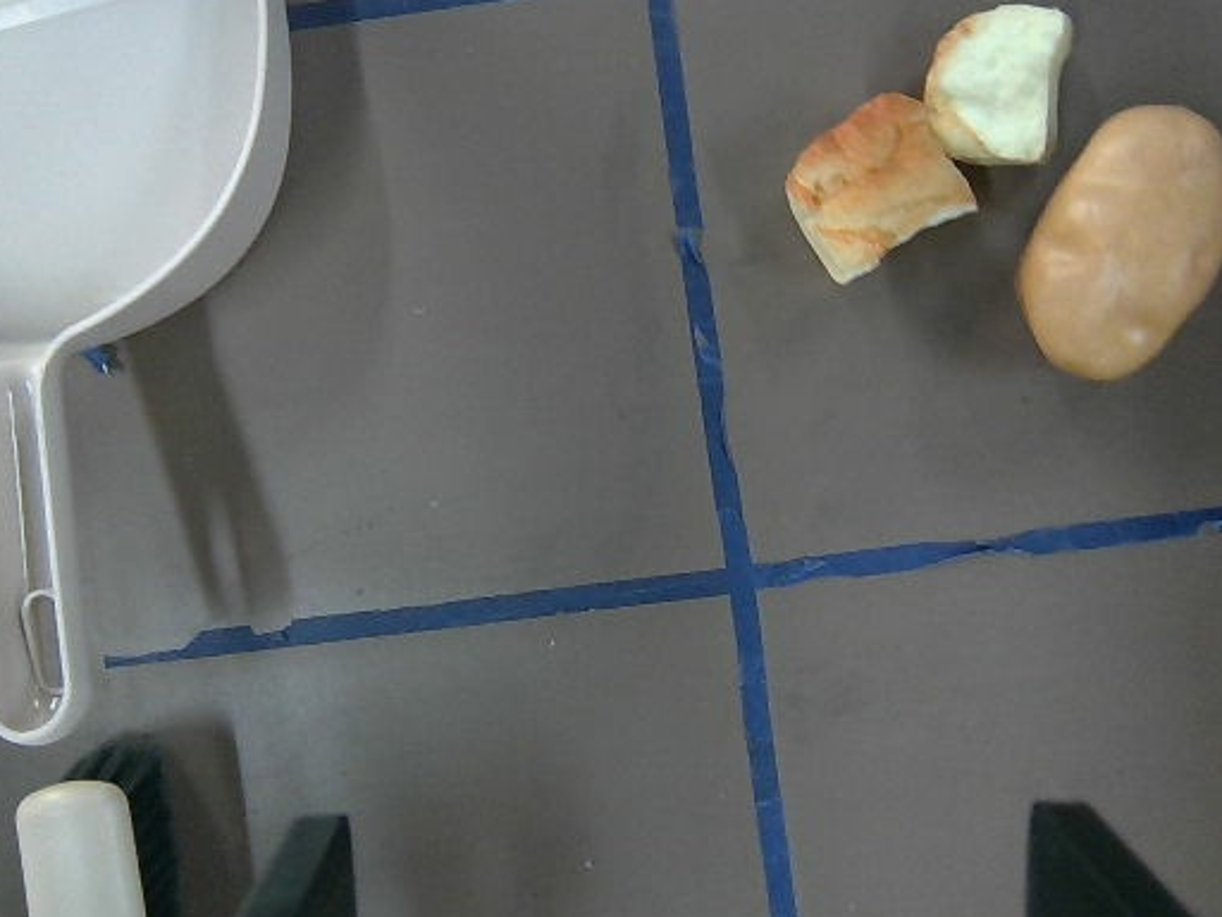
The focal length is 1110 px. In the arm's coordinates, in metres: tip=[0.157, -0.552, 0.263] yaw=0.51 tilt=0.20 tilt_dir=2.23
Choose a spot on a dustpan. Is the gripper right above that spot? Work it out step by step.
Dustpan: pixel (60, 125)
Going straight down, the gripper lands at: (661, 658)
Gap right in the image: about -0.231 m
Gap up in the image: about 0.210 m
Image right, in the arm's axes = (cos(yaw), sin(yaw)) = (cos(0.51), sin(0.51)) = (0.873, 0.488)
Image up, in the arm's axes = (-sin(yaw), cos(yaw)) = (-0.488, 0.873)
Move = gap right * image right + gap up * image up = -0.231 * (0.873, 0.488) + 0.210 * (-0.488, 0.873) = (-0.304, 0.071) m
Target = tip + move = (0.157, -0.552) + (-0.304, 0.071) = (-0.147, -0.481) m
Length of the move = sqrt((-0.304)^2 + 0.071^2) = 0.312 m
Lined up (within 0.02 m)? 0.312 >= 0.02, so no
